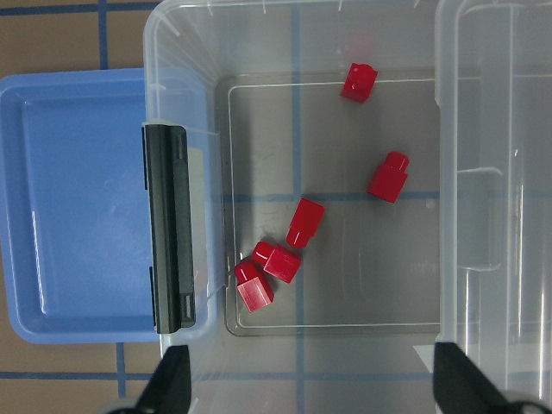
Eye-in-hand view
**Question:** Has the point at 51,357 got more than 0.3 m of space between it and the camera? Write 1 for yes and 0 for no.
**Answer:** 1

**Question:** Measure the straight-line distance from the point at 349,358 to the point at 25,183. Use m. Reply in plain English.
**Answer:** The Euclidean distance from the point at 349,358 to the point at 25,183 measures 0.472 m.

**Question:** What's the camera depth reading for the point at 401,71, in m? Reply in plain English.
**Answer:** The range from the camera to the point at 401,71 is 0.477 m.

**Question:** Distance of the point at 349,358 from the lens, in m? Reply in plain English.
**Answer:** In camera coordinates, the point at 349,358 has a depth of 0.512 m.

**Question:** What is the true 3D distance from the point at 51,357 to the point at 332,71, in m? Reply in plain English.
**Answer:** The point at 51,357 and the point at 332,71 sit about 0.523 m from each other.

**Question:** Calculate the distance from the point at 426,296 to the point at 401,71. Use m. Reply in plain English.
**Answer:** From the point at 426,296 to the point at 401,71 it is 0.279 m.

